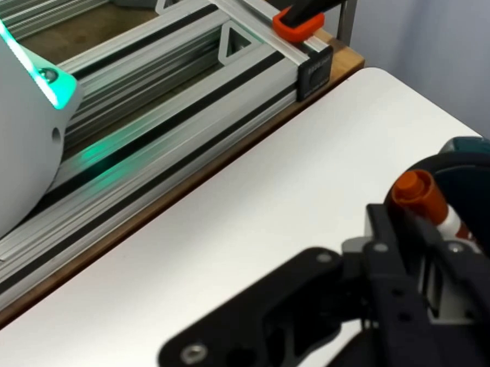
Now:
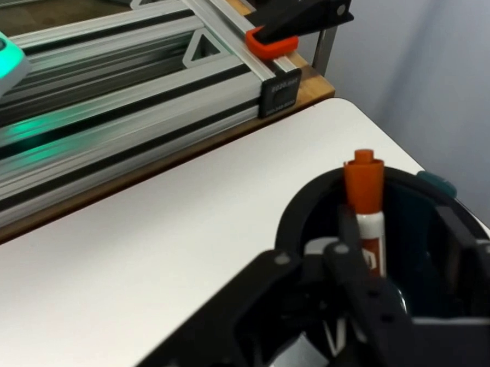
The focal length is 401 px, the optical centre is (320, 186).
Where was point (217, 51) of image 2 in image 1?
[248, 42]
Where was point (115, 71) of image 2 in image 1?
[155, 79]
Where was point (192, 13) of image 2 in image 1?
[215, 8]
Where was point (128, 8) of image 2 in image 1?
[154, 13]
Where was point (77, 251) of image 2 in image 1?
[163, 256]
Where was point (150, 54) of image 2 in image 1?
[184, 57]
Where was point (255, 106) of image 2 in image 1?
[293, 91]
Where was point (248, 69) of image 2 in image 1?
[281, 56]
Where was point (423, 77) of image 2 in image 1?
[438, 21]
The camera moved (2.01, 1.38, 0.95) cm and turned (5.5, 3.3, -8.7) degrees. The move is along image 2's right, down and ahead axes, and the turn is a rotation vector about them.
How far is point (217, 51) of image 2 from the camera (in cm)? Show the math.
In image 1: (248, 42)
Lens distortion: small
Corrected for the turn = (248, 42) rotated by (-5.5, -3.3, 8.7) degrees = (246, 72)
Parallax in x = 246 - 217 = 29 px
Pixels from centre = 246 - 320 = -74 px
Depth = (focal length × move right - pixels from centre × move ahead) / parallax = (401 × 2.01 - (-74) × 0.95) / 29 = (806.01 - (-70.3)) / 29 = 876.31 / 29 = 30.2 cm
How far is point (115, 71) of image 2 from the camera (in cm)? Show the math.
In image 1: (155, 79)
Lens distortion: small
Corrected for the turn = (155, 79) rotated by (-5.5, -3.3, 8.7) degrees = (147, 92)
Parallax in x = 147 - 115 = 32 px
Pixels from centre = 147 - 320 = -173 px
Depth = (focal length × move right - pixels from centre × move ahead) / parallax = (401 × 2.01 - (-173) × 0.95) / 32 = (806.01 - (-164.35)) / 32 = 970.36 / 32 = 30.3 cm
